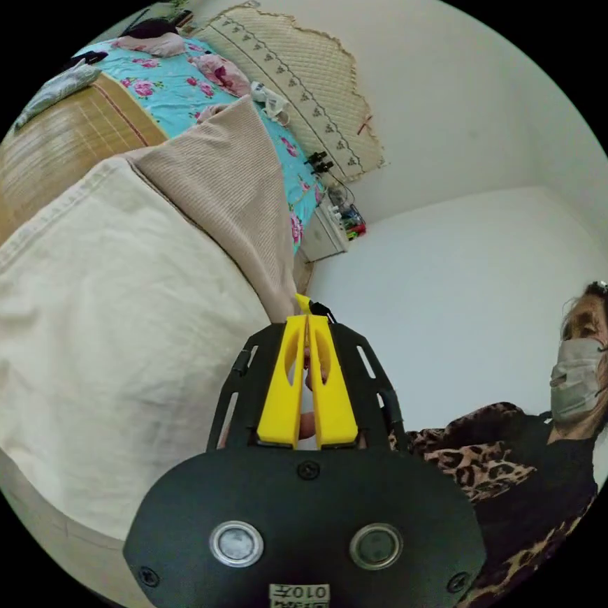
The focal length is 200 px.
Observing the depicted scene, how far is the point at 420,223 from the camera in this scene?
173.0 centimetres

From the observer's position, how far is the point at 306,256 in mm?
2254

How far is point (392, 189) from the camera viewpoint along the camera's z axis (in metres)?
1.84

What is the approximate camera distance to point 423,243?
151.9 cm

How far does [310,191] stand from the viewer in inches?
55.76

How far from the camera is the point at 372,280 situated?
5.211ft

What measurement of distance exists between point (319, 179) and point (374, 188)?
0.65m

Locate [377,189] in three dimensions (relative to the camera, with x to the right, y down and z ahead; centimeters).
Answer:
(79.0, -125.1, 187.2)

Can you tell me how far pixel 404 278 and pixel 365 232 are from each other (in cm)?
99.5

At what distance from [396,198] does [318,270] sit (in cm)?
122.1

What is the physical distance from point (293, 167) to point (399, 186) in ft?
4.05

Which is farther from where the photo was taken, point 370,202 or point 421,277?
point 370,202

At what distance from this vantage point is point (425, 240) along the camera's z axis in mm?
1533

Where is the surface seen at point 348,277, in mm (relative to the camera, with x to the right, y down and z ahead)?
(408, -243, 1786)

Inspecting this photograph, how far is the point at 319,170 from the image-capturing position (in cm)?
157.9

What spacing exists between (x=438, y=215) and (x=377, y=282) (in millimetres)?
1093

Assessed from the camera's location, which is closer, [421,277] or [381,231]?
[421,277]

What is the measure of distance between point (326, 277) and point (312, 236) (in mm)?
464

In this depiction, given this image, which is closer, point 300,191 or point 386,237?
point 300,191

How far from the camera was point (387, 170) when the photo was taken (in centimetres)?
167.2

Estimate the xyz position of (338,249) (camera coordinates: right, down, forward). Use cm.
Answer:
(37.8, -60.2, 210.4)
